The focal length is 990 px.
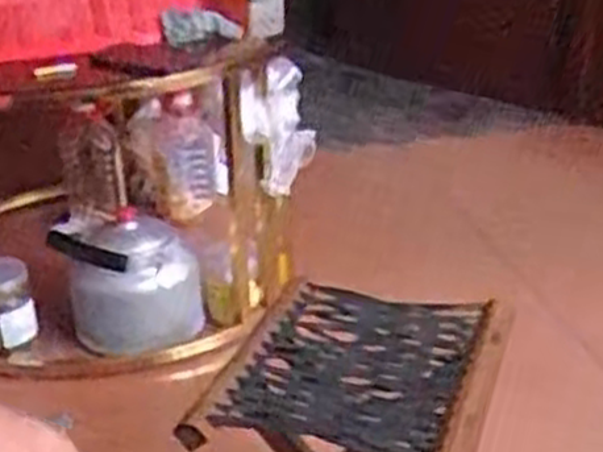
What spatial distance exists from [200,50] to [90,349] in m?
0.493

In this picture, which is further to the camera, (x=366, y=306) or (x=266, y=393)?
(x=366, y=306)

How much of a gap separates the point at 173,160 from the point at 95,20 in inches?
23.59

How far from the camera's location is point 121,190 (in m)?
1.958

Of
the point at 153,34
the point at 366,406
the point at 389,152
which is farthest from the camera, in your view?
the point at 389,152

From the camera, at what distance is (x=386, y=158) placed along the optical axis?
222.3cm

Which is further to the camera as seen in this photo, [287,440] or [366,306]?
[366,306]

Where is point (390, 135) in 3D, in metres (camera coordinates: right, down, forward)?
(0.199, -0.203, 2.296)

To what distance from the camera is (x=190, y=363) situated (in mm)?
1527

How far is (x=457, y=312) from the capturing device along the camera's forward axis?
3.433 feet

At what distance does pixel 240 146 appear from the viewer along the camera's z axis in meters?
1.533

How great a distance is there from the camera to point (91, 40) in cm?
145.9

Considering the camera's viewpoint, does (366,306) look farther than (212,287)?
No

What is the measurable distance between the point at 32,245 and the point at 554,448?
105.8cm

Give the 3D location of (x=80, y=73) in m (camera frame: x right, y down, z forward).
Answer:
(-0.299, -0.206, 1.352)

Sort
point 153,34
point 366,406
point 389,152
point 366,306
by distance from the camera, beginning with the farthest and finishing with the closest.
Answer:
point 389,152
point 153,34
point 366,306
point 366,406

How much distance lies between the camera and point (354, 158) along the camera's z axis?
216.3 cm

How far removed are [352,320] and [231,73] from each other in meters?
0.528

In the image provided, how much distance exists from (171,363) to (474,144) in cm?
91.6

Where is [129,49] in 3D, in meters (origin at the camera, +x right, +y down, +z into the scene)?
(-0.245, -0.250, 1.431)

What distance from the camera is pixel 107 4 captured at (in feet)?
4.746

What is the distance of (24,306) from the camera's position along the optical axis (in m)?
1.494

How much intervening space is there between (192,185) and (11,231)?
38.3cm
